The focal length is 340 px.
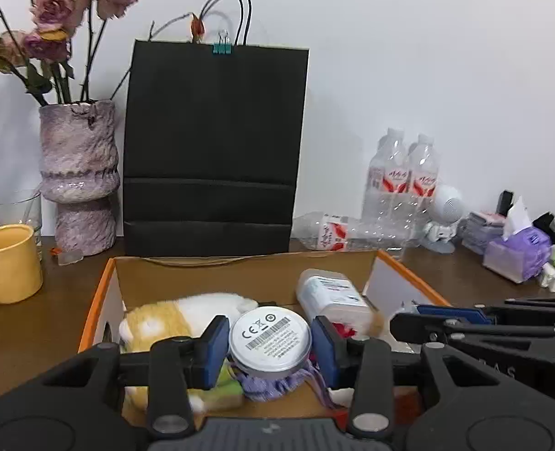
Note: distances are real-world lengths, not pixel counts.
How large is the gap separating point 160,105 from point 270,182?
0.632 feet

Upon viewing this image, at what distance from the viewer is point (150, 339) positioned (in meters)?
0.235

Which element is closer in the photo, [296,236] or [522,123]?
[296,236]

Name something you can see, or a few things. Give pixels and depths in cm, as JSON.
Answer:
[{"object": "purple tissue pack", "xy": [515, 252], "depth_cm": 51.4}, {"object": "black paper bag", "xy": [213, 149], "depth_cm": 47.0}, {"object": "yellow mug", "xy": [7, 263], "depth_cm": 32.4}, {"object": "orange cardboard box", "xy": [98, 295], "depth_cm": 27.0}, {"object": "round white disc", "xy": [270, 339], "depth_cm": 14.5}]

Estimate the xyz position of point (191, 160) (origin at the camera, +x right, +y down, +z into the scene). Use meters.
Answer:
(-0.121, -0.093, 0.468)

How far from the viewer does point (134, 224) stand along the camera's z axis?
0.470 meters

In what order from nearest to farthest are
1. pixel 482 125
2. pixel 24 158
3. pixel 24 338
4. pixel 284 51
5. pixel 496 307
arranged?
1. pixel 496 307
2. pixel 24 338
3. pixel 284 51
4. pixel 24 158
5. pixel 482 125

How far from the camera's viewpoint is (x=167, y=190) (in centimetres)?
47.1

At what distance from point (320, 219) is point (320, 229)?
1.8 centimetres

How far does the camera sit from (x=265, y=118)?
18.38 inches

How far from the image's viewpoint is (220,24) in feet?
1.657

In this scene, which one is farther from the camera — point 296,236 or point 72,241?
point 296,236

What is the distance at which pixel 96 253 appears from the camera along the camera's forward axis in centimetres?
49.5

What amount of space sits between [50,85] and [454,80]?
0.740m

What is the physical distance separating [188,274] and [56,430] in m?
0.327

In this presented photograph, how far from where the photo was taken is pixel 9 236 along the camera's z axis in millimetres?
379

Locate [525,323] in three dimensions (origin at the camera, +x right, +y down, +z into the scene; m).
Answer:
(0.157, 0.060, 0.168)

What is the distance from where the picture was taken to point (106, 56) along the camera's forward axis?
0.481m
